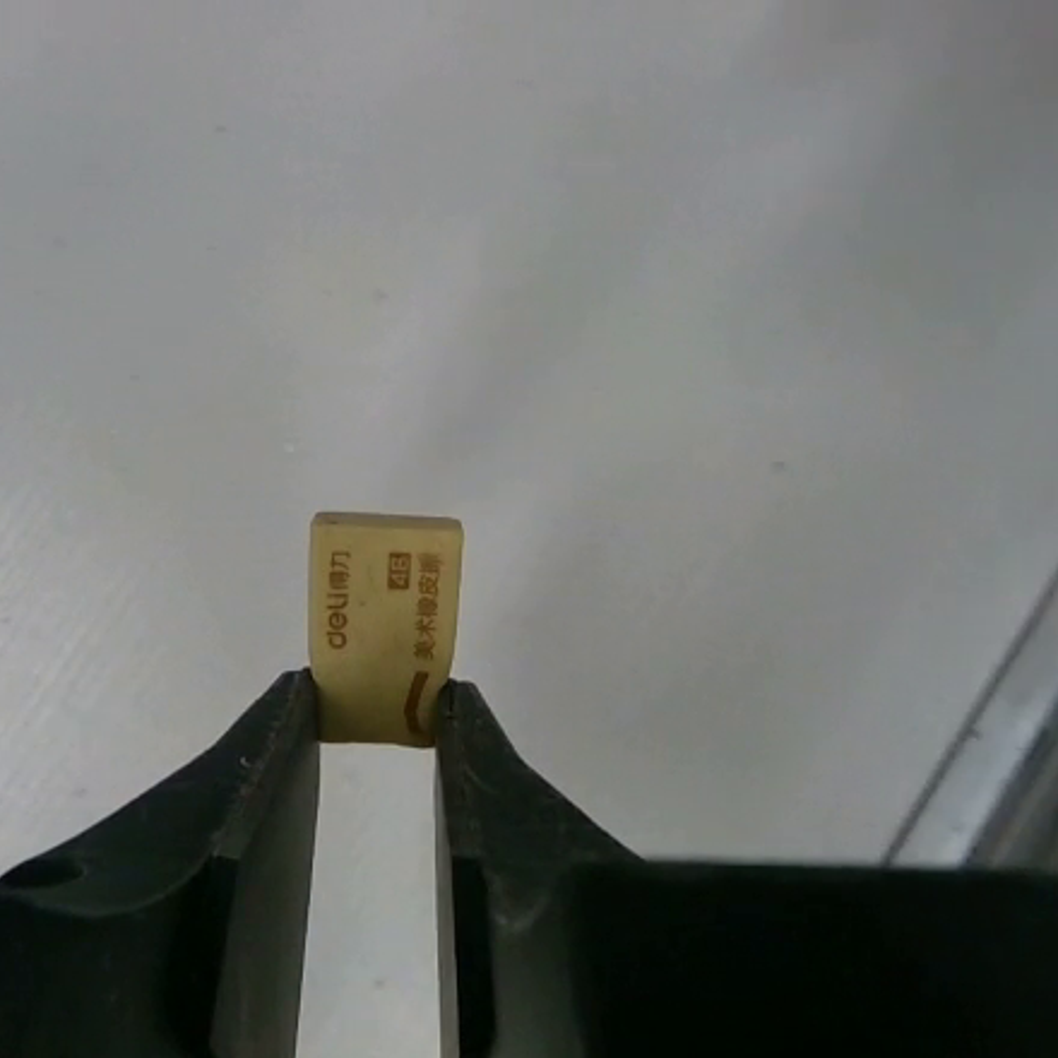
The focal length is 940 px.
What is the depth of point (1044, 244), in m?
0.297
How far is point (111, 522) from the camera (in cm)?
26.4
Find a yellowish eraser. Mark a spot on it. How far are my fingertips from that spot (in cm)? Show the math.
Where the fingertips would meet: pixel (373, 699), depth ≈ 14.9 cm
Yellowish eraser: pixel (383, 571), depth ≈ 13.6 cm
Ahead = object depth - fingertip depth = 13.6 - 14.9 = -1.3 cm
Right of the fingertips ≈ 0.2 cm
Down from the fingertips ≈ -2.0 cm
Distance = sqrt(ahead^2 + right^2 + down^2) = sqrt((-1.3)^2 + 0.2^2 + (-2.0)^2) = 2.4 cm
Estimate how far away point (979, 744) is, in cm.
28.6
